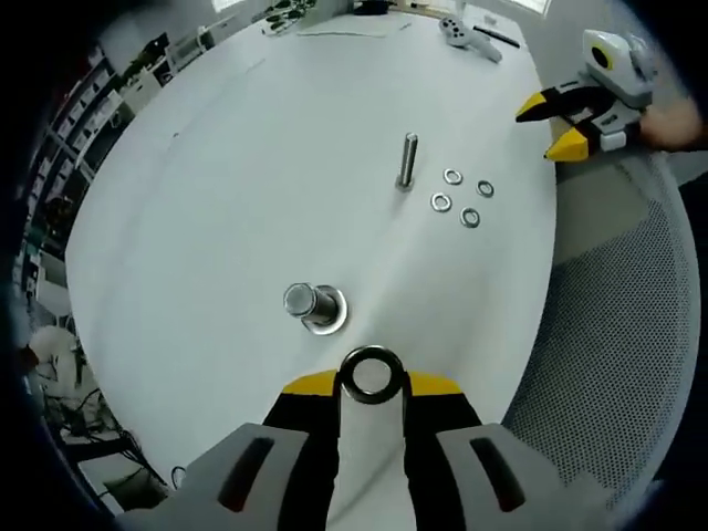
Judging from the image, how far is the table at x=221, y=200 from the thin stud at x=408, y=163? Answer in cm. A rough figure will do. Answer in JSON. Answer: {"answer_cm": 20}
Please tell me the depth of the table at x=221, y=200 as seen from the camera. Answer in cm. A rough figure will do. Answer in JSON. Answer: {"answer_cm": 21}
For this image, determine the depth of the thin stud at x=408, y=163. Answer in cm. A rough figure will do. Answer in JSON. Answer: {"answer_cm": 17}
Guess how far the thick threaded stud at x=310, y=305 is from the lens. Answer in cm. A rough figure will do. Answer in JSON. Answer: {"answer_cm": 11}
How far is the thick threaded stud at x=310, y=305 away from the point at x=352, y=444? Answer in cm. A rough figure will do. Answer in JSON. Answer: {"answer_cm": 13}
